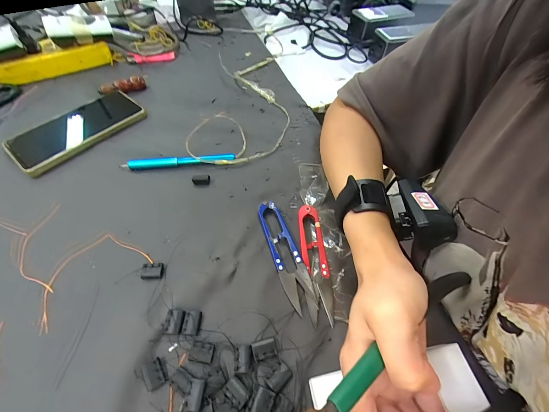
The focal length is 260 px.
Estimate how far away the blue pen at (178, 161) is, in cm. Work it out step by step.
Edges: (120, 166), (235, 158)
True size parallel to the image plane ≈ 14.4 cm
Apparent size = √((235 − 120)² + (166 − 158)²) = 115 px
Distance from the camera = focal length × true size / apparent size = 260 × 14.4 / 115 = 32.6 cm
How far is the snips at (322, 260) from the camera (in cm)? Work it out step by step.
Edges: (307, 204), (331, 327)
True size parallel to the image plane ≈ 12.3 cm
Apparent size = √((331 − 307)² + (327 − 204)²) = 125 px
Distance from the camera = focal length × true size / apparent size = 260 × 12.3 / 125 = 25.6 cm
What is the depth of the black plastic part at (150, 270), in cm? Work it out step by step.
Edges: (139, 272), (164, 270)
True size parallel to the image plane ≈ 2.4 cm
Apparent size = √((164 − 139)² + (272 − 270)²) = 25 px
Distance from the camera = focal length × true size / apparent size = 260 × 2.4 / 25 = 25.0 cm
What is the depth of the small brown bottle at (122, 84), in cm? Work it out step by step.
Edges: (98, 89), (146, 82)
True size parallel to the image plane ≈ 7.5 cm
Apparent size = √((146 − 98)² + (89 − 82)²) = 49 px
Distance from the camera = focal length × true size / apparent size = 260 × 7.5 / 49 = 39.8 cm
